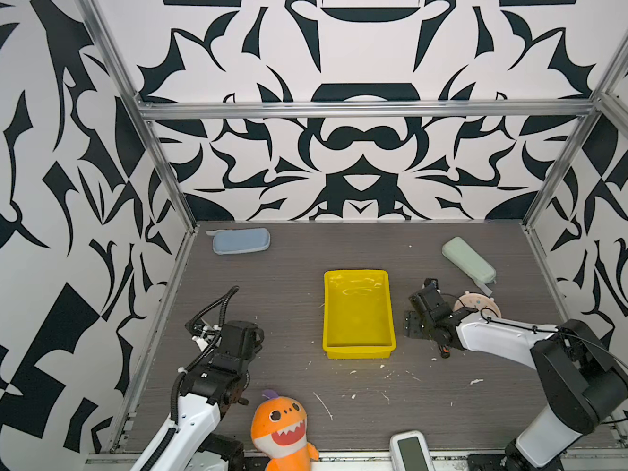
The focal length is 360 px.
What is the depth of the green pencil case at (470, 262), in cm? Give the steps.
Edge pixels: (445, 240), (494, 283)
Physical span ≈ 19.6 cm
Span in the image = √((494 − 445)² + (283 − 240)²) = 65 px
Depth = focal length × physical span / span in the image = 360 × 19.6 / 65 = 108.6 cm
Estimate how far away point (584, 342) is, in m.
0.494
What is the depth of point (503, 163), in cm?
111.1
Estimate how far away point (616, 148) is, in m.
0.889
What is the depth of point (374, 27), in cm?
82.1
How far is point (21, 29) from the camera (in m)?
0.627
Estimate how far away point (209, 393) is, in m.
0.554
